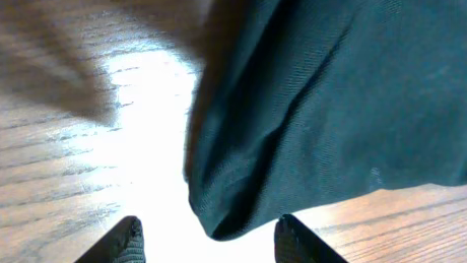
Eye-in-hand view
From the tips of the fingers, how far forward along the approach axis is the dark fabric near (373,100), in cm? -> 5.5cm
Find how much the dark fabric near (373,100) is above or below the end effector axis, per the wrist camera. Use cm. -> Up 1.8cm
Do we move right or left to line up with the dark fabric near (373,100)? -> Right
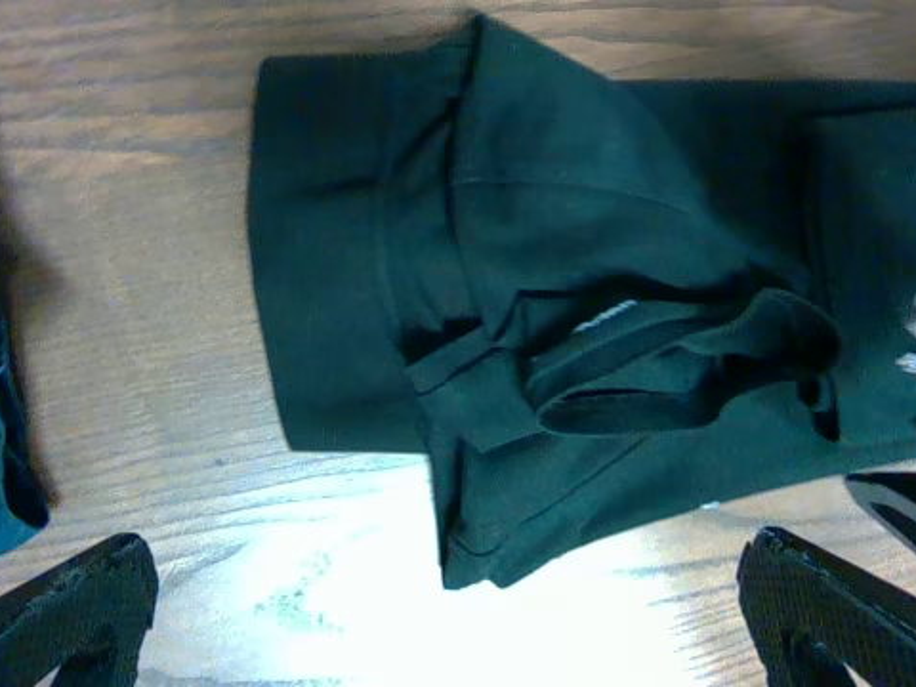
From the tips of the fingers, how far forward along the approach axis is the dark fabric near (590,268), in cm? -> 20.2cm
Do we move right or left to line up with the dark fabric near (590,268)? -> Right
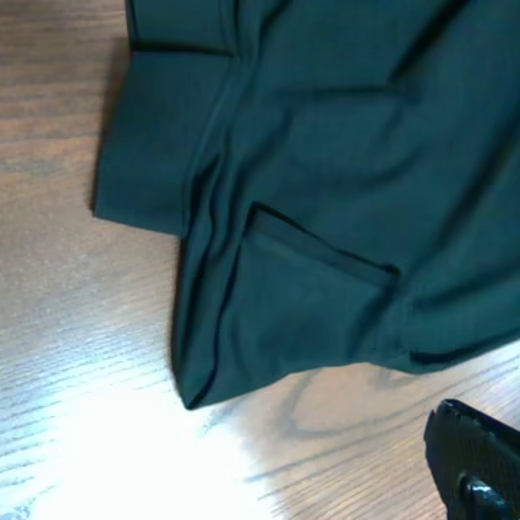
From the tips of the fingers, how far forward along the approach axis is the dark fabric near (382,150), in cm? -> 31.3cm
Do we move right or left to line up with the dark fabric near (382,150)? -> Right
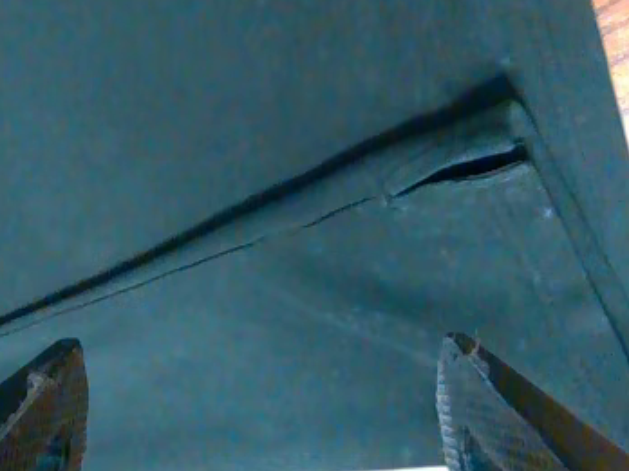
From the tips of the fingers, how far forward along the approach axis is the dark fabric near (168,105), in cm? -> 17.0cm
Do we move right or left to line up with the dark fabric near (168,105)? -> Left
